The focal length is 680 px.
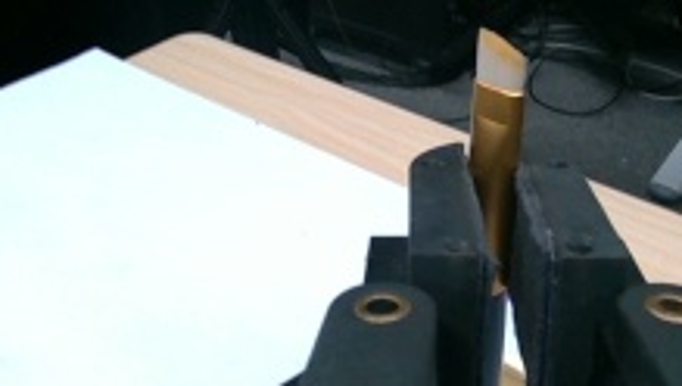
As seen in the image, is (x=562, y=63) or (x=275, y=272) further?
(x=562, y=63)

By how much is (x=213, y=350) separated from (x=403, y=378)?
0.31 m

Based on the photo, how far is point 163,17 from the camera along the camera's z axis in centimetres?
149.1

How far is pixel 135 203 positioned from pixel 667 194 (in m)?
1.25

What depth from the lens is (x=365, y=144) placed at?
1.721 feet

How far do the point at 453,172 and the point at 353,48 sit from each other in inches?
68.09

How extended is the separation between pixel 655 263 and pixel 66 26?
3.942 ft

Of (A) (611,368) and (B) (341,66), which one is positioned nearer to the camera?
(A) (611,368)

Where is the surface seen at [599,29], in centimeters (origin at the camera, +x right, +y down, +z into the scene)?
(77.6, -49.2, 193.5)

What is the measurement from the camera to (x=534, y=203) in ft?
0.29

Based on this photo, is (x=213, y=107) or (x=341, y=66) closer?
(x=213, y=107)

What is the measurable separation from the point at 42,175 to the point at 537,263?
0.46m

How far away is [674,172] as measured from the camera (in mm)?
1412

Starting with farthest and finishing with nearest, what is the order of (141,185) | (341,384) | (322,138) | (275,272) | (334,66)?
(334,66)
(322,138)
(141,185)
(275,272)
(341,384)

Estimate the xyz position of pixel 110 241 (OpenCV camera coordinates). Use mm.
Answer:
(-137, 28, 431)

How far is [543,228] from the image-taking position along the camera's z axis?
0.269 ft

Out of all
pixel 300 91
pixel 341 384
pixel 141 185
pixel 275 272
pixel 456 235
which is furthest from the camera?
pixel 300 91

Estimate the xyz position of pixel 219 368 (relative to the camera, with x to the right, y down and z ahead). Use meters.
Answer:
(-0.059, 0.087, 0.351)

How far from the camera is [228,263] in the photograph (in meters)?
0.41

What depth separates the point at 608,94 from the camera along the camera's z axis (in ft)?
5.68

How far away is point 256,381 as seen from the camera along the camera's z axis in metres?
0.34

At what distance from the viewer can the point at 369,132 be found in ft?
1.76

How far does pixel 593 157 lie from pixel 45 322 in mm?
1383
